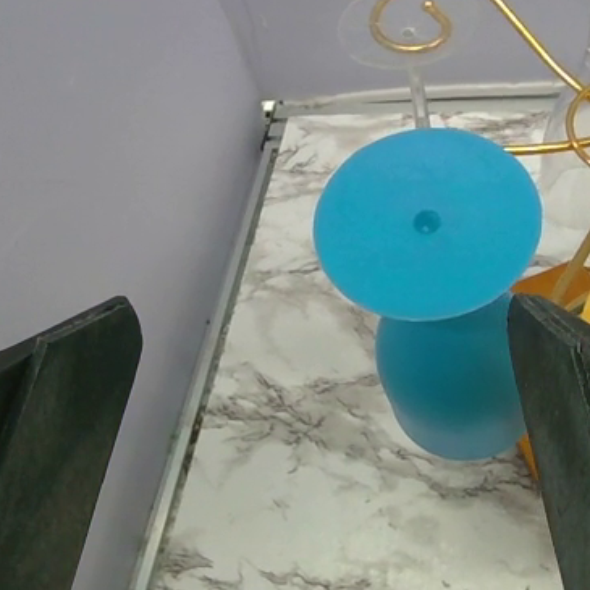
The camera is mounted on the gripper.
Input: How wide should I open the fingers to get around the disc located at (429, 217) in cm? A rough figure will do. Reply in plain English.
Output: Close to 7 centimeters.
